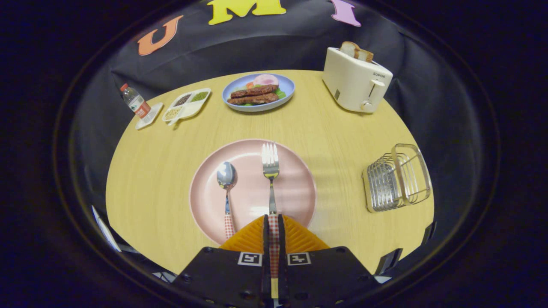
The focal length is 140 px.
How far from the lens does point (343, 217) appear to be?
0.641ft

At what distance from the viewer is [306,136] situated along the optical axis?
0.280 metres

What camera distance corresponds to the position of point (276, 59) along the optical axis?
0.473 meters

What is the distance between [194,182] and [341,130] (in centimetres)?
32.4

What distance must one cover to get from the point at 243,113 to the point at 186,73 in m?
0.521

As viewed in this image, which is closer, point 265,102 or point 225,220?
point 225,220

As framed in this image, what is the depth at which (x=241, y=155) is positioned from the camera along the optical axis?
9.74 inches

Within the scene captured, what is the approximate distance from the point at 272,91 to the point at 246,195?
11.53 inches

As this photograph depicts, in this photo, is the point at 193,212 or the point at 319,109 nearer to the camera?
the point at 193,212

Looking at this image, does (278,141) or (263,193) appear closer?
(263,193)

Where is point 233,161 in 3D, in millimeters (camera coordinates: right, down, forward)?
(-81, 8, 243)

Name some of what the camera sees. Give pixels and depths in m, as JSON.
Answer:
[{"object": "pink plate", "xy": [295, 196], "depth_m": 0.209}, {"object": "fork", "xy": [270, 171], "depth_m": 0.201}]

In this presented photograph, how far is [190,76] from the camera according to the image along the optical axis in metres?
0.458

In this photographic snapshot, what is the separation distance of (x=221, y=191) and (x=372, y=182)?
10.13 inches

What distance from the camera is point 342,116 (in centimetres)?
31.3

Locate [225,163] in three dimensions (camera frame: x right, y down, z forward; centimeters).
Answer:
(-9.0, 1.2, 22.7)

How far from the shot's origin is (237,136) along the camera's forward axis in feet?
0.920

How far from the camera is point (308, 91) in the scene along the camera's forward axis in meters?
0.369
